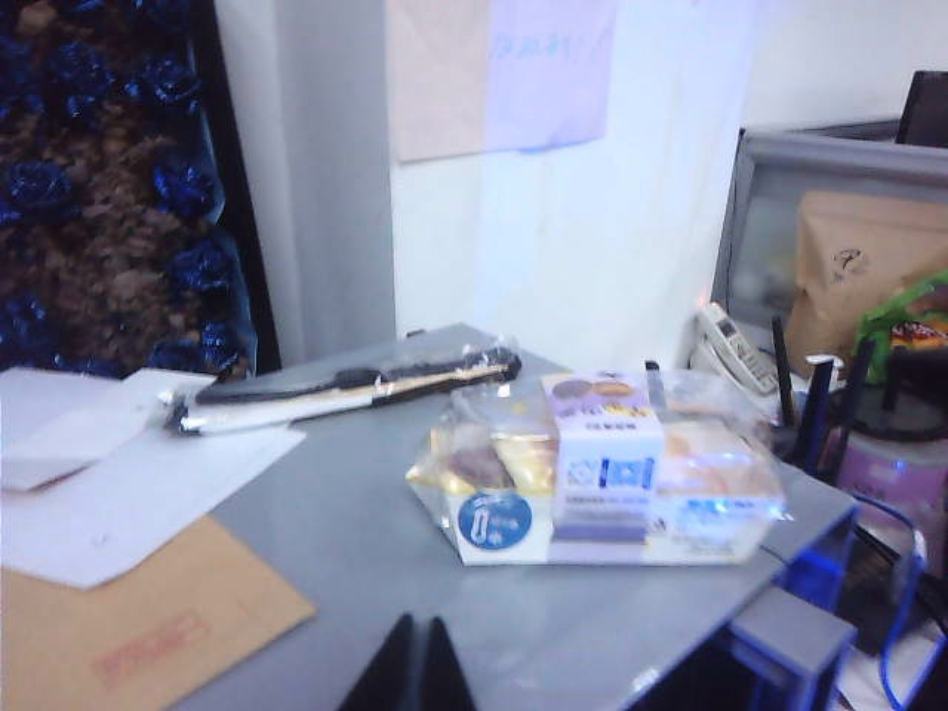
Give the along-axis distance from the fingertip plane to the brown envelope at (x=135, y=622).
4.1 inches
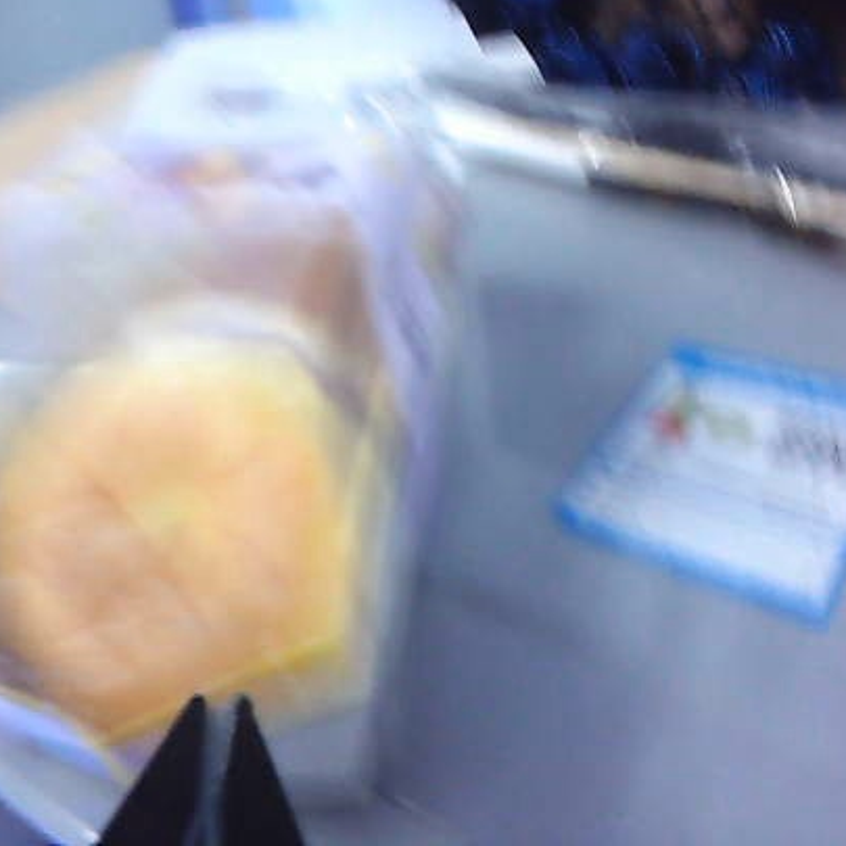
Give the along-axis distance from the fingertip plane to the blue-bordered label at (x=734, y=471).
3.1 inches
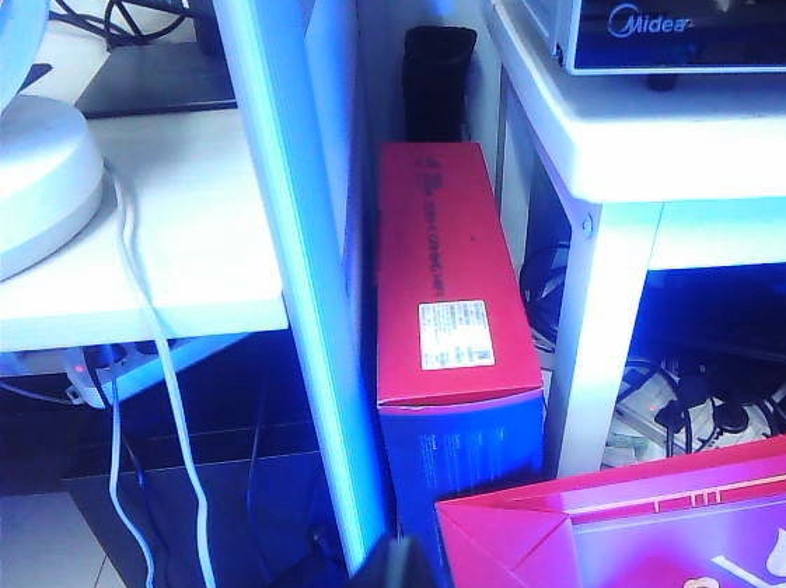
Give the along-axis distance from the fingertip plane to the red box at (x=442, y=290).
14.2 inches
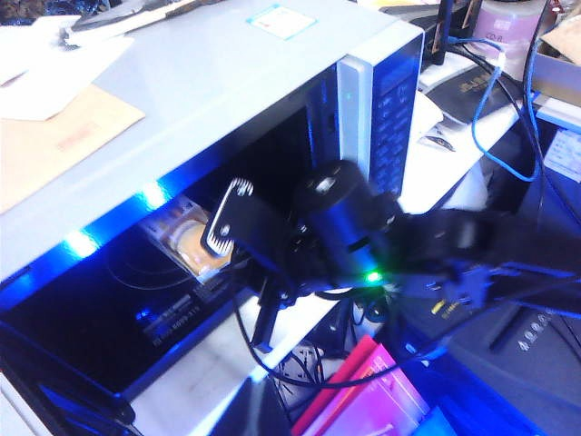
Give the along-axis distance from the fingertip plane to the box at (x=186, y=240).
13.1 inches
